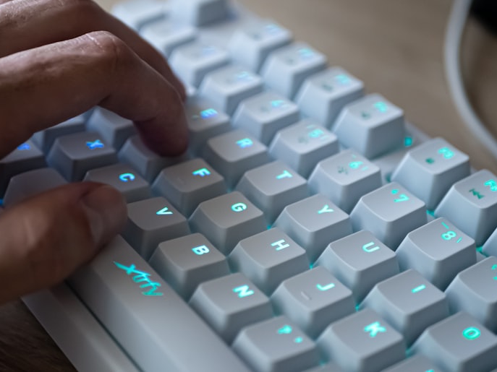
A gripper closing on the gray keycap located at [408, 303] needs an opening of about 1.9 cm.
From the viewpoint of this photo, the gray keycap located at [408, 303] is 27.9 cm away.
